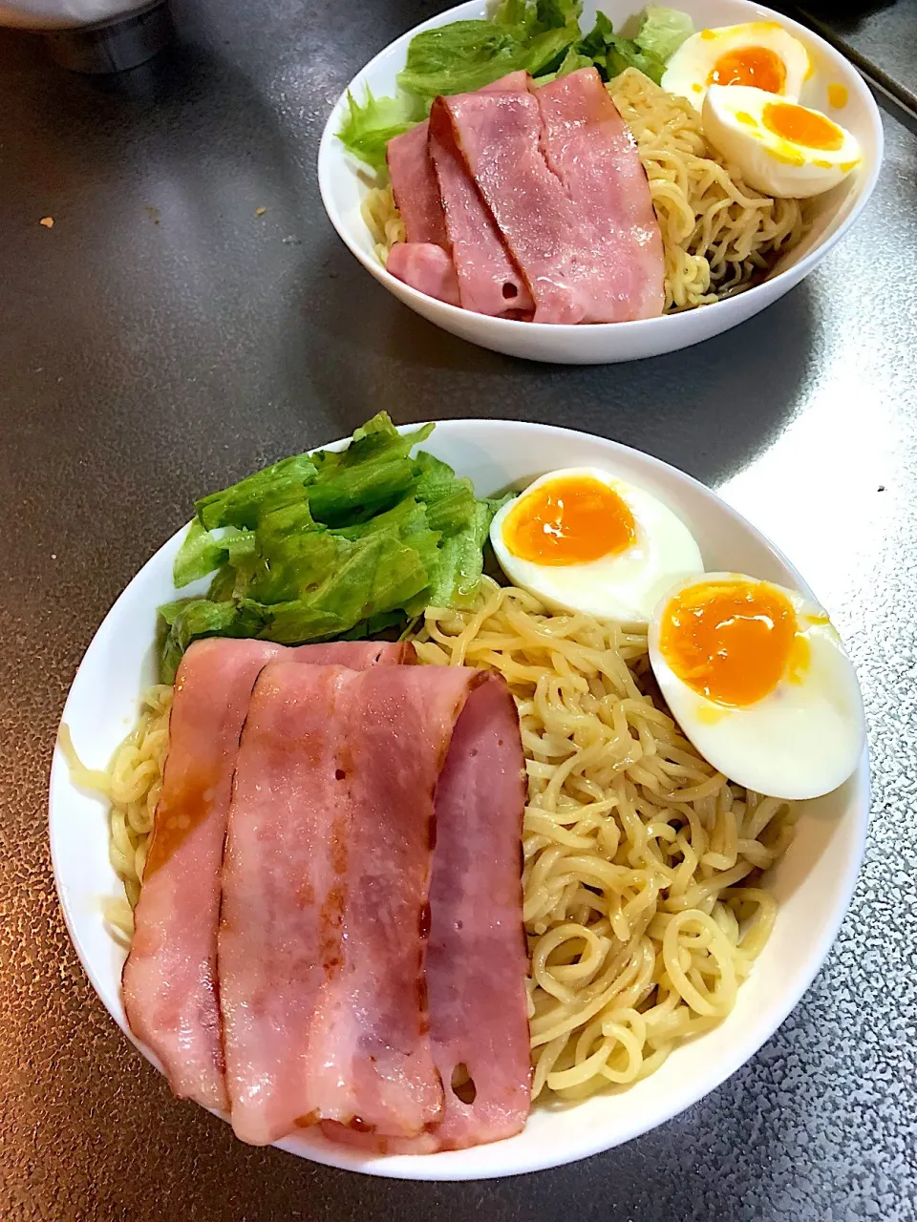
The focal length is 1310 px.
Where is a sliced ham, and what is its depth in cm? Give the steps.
Location: (477, 937)
Endpoints: (462, 1146), (492, 676)
Size in the image = √((492 - 462)² + (1146 - 676)²) = 471 px
Physical size ≈ 10.9 cm
Depth = focal length · physical size / size in the image = 1310 · 10.9 / 471 = 30.3 cm
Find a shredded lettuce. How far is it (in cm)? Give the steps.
Location: (329, 546)
Endpoints: (160, 607), (496, 502)
Size in the image = √((496 - 160)² + (607 - 502)²) = 352 px
Physical size ≈ 9.7 cm
Depth = focal length · physical size / size in the image = 1310 · 9.7 / 352 = 36.1 cm
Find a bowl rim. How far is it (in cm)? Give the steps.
Location: (463, 1156)
Endpoints: (60, 894), (861, 856)
Size in the image = √((861 - 60)² + (894 - 856)²) = 802 px
Physical size ≈ 17.8 cm
Depth = focal length · physical size / size in the image = 1310 · 17.8 / 802 = 29.1 cm
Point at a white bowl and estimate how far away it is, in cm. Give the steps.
Location: (796, 873)
Endpoints: (74, 689), (833, 928)
Size in the image = √((833 - 74)² + (928 - 689)²) = 796 px
Physical size ≈ 19.1 cm
Depth = focal length · physical size / size in the image = 1310 · 19.1 / 796 = 31.4 cm
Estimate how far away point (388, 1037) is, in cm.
29.1
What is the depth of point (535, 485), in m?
0.375
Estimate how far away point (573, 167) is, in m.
0.461
